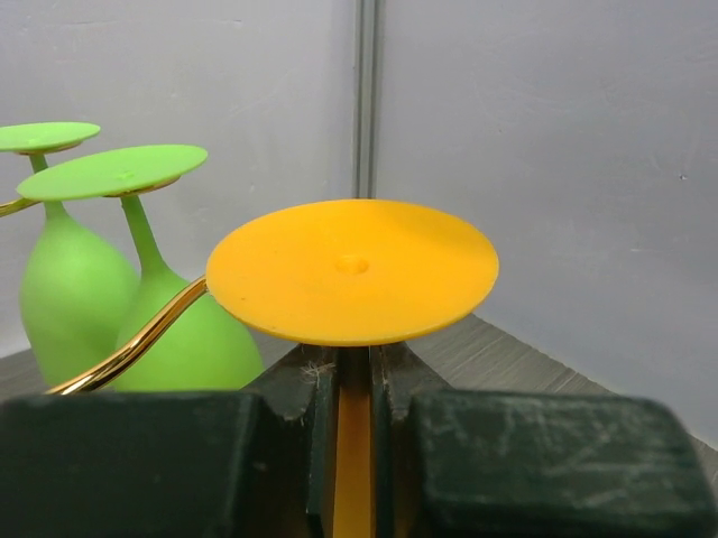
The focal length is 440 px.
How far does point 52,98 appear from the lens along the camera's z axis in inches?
17.41

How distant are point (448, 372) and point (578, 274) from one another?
0.198 m

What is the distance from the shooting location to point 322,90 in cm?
64.0

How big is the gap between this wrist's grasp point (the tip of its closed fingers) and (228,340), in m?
0.122

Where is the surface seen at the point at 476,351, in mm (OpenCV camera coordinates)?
(135, 92, 506)

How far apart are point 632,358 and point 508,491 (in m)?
0.553

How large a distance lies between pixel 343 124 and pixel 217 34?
23.1cm

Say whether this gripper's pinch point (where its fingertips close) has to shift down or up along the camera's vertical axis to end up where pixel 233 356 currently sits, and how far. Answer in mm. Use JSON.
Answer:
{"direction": "down", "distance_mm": 31}

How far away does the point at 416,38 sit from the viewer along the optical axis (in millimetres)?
593

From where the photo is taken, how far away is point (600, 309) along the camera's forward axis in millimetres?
504

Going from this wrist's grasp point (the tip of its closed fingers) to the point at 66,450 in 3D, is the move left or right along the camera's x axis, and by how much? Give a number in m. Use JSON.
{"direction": "left", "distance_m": 0.019}

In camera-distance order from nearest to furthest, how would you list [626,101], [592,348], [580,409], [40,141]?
[580,409] < [40,141] < [626,101] < [592,348]

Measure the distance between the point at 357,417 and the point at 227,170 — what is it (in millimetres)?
546

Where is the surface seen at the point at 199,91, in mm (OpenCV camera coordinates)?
(-195, -219, 531)

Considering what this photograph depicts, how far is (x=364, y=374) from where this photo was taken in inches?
4.32

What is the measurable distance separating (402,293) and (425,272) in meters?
0.010

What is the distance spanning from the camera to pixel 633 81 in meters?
0.415

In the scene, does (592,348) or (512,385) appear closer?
(512,385)

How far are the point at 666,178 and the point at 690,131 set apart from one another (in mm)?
45

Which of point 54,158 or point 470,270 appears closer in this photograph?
point 470,270

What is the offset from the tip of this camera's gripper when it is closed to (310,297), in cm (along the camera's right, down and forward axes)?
(-0.9, -1.1, -4.7)

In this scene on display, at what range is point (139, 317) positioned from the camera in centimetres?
21.9

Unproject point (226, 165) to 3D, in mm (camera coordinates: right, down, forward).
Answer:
(-179, -143, 591)

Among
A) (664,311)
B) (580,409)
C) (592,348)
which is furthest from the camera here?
(592,348)

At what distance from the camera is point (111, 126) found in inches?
19.14

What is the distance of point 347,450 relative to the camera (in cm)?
10.9

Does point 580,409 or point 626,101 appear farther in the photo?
point 626,101
